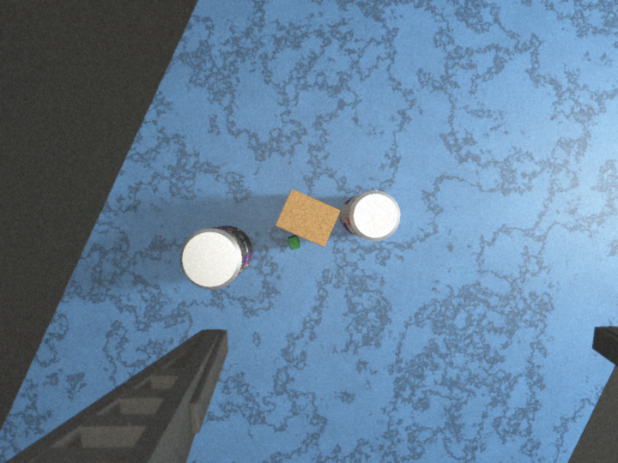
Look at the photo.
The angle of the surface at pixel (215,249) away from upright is 90°.
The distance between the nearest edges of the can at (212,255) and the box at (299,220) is 1.8 inches.
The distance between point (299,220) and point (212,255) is 3.9 inches.
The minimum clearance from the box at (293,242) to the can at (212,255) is 1.9 inches.
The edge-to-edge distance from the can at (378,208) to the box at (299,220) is 0.4 inches.
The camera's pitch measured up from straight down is 2°.
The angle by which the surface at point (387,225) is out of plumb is 90°.
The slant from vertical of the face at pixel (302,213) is 90°.
